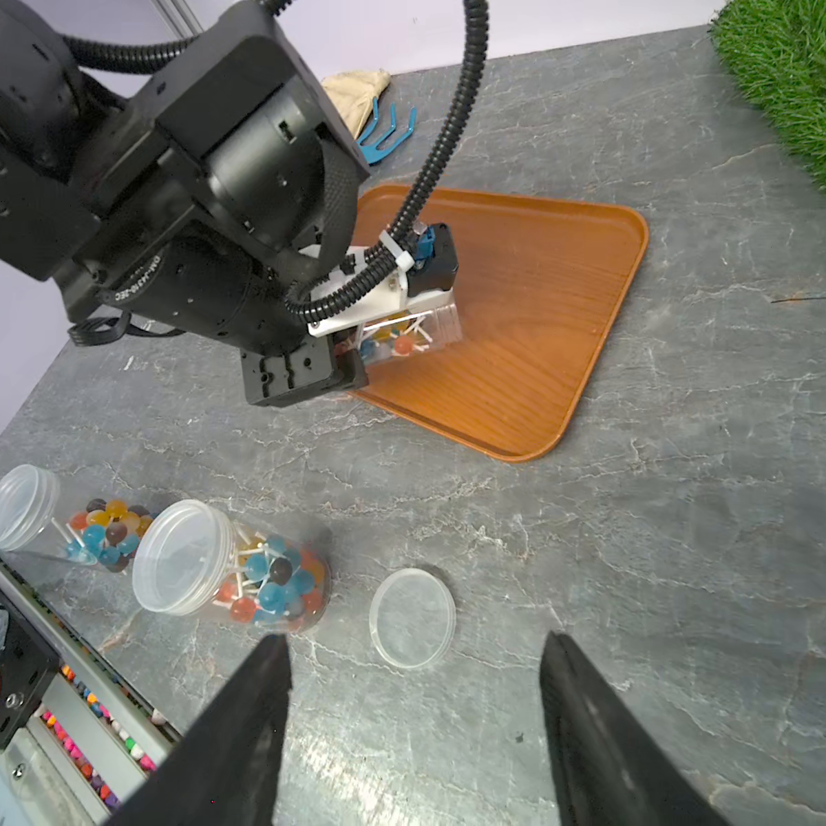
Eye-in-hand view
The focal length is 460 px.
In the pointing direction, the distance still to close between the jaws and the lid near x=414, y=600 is 6.2 inches.
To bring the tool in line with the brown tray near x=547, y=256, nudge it right.
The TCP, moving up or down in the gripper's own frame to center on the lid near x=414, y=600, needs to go 6.3 inches down.
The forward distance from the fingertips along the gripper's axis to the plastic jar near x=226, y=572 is 4.8 inches.
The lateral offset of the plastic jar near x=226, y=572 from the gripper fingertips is 4.0 inches left.
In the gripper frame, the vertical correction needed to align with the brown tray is 0.6 inches up.
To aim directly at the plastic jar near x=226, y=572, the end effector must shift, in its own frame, down.
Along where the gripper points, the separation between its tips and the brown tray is 13.3 inches.
